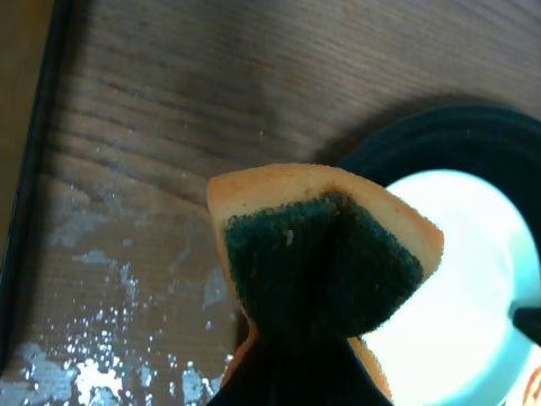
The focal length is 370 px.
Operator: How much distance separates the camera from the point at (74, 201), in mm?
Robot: ~206 mm
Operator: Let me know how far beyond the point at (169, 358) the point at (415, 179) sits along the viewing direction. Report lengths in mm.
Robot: ~36 mm
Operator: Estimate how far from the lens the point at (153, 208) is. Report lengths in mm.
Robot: ~217 mm
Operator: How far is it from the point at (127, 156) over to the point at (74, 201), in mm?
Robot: ~37 mm
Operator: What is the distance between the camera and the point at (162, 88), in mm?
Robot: ~218 mm
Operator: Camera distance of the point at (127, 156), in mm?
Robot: ~213 mm
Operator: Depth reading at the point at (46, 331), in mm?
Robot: ~202 mm
